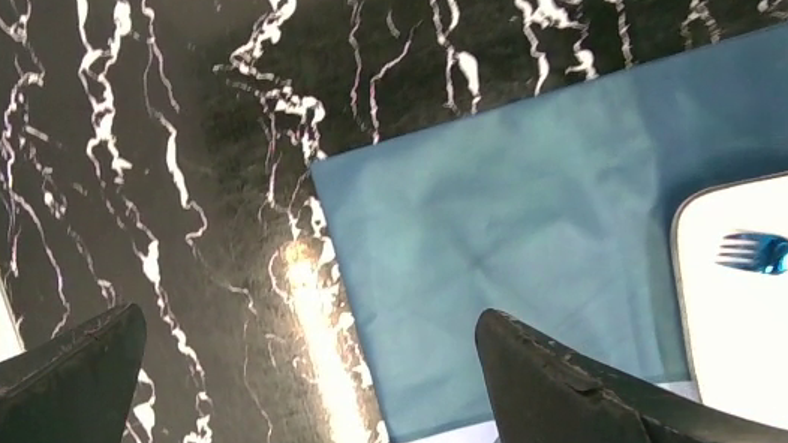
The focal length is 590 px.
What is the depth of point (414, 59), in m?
0.364
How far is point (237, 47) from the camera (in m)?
0.374
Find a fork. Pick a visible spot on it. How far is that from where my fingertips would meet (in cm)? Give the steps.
Where the fingertips would meet: pixel (310, 322), depth ≈ 14.9 cm
Fork: pixel (754, 252), depth ≈ 33.5 cm
Forward = object depth - fingertip depth = 33.5 - 14.9 = 18.6 cm
Right of the fingertips ≈ 25.5 cm
Down from the fingertips ≈ -1.6 cm
Total distance = √(forward² + right² + down²) = √(18.6² + 25.5² + (-1.6)²) = 31.6 cm
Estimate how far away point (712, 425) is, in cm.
7.7
